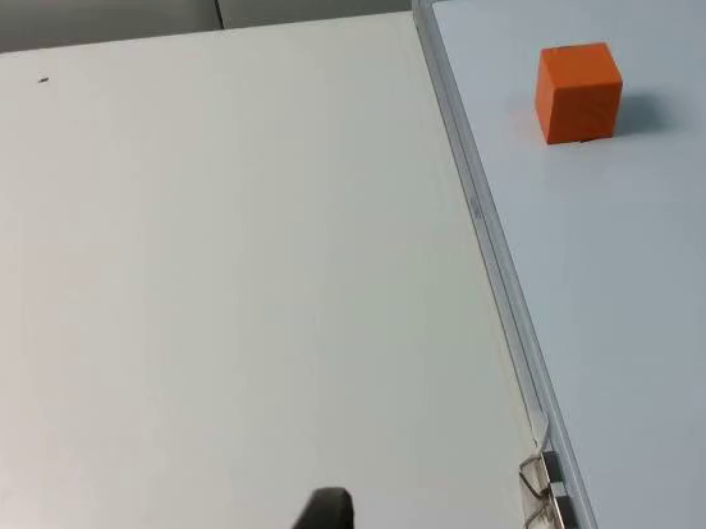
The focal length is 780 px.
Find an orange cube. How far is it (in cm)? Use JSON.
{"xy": [578, 92], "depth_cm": 55.6}
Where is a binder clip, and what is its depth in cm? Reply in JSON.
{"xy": [544, 498], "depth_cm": 41.8}
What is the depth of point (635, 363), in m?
0.468
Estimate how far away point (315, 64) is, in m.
0.693
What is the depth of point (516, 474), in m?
0.430
